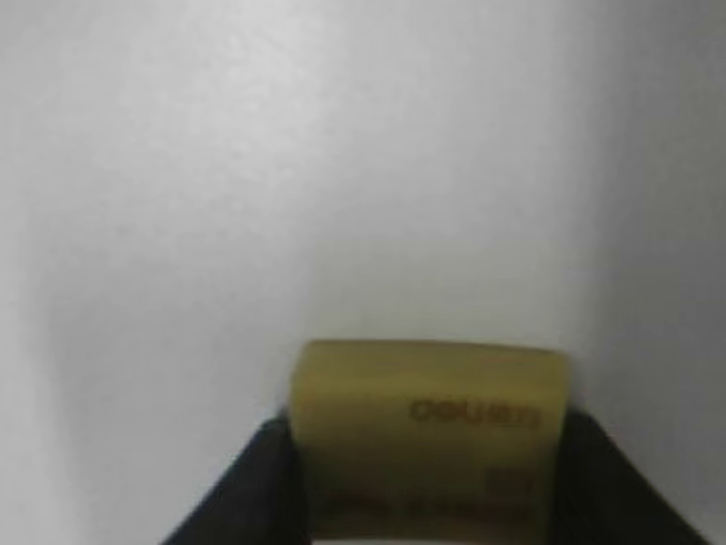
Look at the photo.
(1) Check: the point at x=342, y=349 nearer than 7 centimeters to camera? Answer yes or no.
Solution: No
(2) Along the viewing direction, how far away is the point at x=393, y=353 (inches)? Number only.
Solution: 4.3
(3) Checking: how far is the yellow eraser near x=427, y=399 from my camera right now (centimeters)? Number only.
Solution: 10.4
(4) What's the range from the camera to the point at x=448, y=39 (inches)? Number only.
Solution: 3.8
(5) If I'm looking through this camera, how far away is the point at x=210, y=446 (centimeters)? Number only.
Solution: 11.9
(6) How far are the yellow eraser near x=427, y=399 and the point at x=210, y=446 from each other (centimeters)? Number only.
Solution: 3.1
